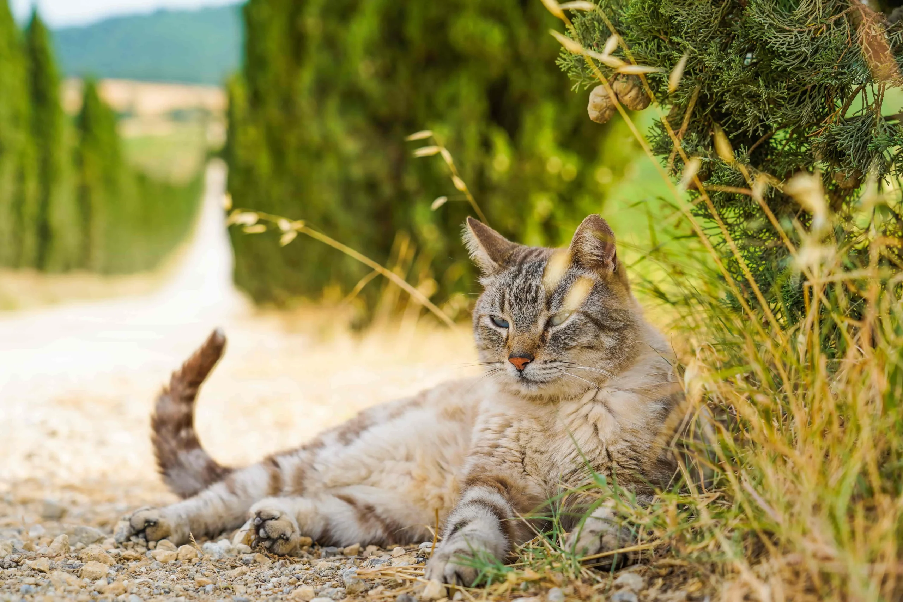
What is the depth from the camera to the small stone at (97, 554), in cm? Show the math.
Opposite edges: (79, 556), (115, 560)
Actual size parallel to the image plane ≈ 12.1 cm
Apparent size = √((115 - 79)² + (560 - 556)²) = 36 px
Focal length ≈ 710 px
Distance = focal length · actual size / apparent size = 710 · 12.1 / 36 = 238.6 cm
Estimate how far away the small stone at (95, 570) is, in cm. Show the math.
Opposite edges: (79, 570), (108, 570)
Actual size parallel to the image plane ≈ 8.7 cm
Apparent size = 108 - 79 = 29 px
Distance = focal length · actual size / apparent size = 710 · 8.7 / 29 = 213.0 cm
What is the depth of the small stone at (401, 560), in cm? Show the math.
Opposite edges: (390, 562), (416, 558)
Actual size parallel to the image plane ≈ 8.3 cm
Apparent size = √((416 - 390)² + (562 - 558)²) = 26 px
Distance = focal length · actual size / apparent size = 710 · 8.3 / 26 = 226.7 cm
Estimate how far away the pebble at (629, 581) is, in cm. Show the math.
Opposite edges: (616, 578), (645, 587)
Actual size parallel to the image plane ≈ 7.5 cm
Apparent size = √((645 - 616)² + (587 - 578)²) = 30 px
Distance = focal length · actual size / apparent size = 710 · 7.5 / 30 = 177.5 cm
